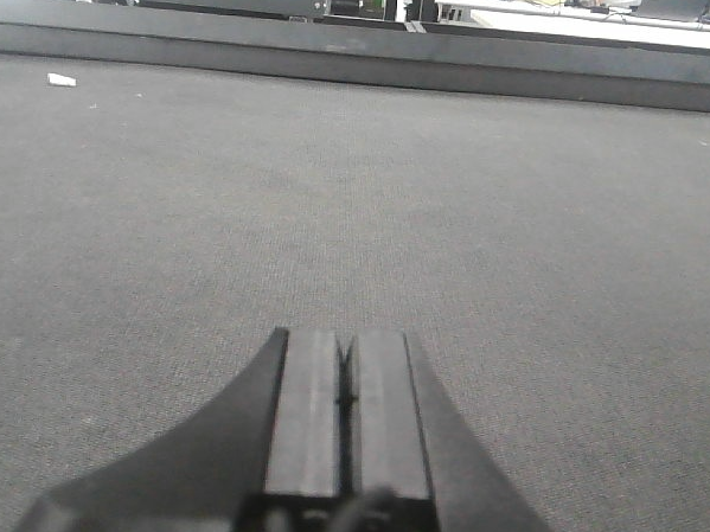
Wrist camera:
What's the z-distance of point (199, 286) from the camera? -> 36 centimeters
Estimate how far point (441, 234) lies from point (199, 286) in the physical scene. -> 20 centimeters
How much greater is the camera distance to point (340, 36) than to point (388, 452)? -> 76 centimeters
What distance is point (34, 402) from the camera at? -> 26 centimeters
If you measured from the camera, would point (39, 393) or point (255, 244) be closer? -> Point (39, 393)
